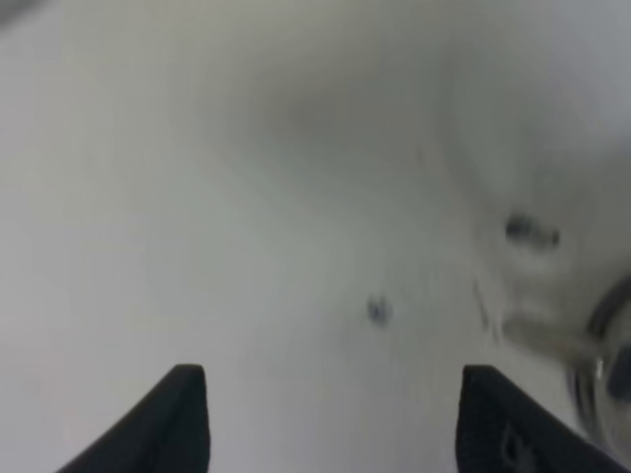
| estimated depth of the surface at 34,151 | 31 cm |
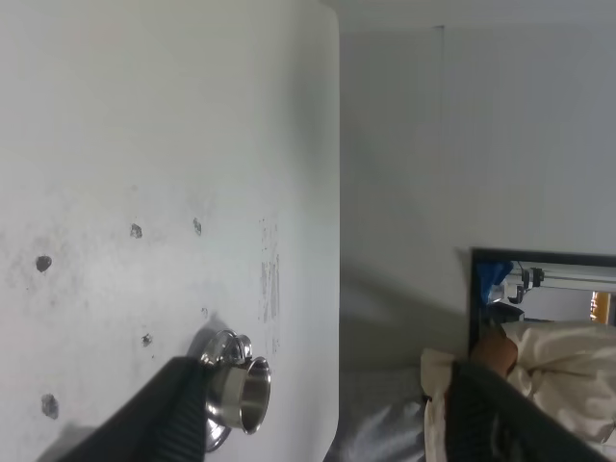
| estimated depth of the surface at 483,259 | 124 cm |
